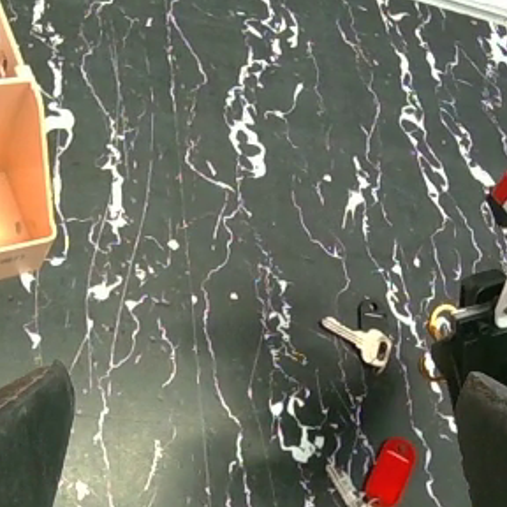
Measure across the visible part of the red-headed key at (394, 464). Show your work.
Actual span ≈ 4.8 cm
Endpoints: (376, 506), (406, 440)
Apparent span = √((406 - 376)² + (506 - 440)²) = 72 px
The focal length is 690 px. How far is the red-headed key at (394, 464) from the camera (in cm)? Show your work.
Distance from the camera = focal length · actual span / apparent span = 690 · 4.8 / 72 = 46.0 cm
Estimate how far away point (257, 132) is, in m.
0.482
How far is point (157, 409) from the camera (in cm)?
38.4
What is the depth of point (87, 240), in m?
0.399
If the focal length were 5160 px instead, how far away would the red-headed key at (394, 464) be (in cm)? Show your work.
Distance from the camera = focal length · actual span / apparent span = 5160 · 4.8 / 72 = 344.0 cm
